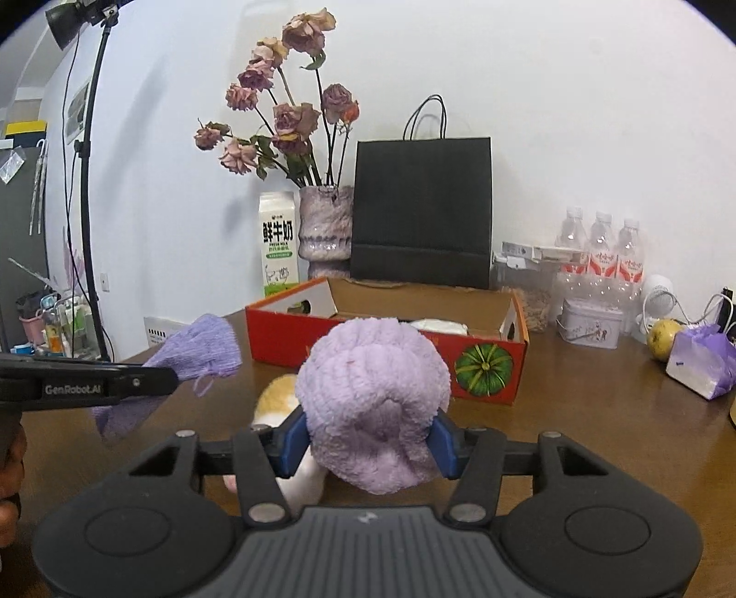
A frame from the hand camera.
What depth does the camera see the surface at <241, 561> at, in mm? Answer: It's about 41 mm away.
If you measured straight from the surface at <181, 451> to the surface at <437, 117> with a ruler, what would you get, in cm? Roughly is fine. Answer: That's roughly 71 cm.
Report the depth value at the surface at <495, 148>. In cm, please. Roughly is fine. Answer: Approximately 56 cm.
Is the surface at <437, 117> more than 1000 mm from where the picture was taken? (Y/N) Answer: N.
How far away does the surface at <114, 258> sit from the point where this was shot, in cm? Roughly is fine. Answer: Roughly 115 cm.
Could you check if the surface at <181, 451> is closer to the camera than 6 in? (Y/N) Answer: Y.
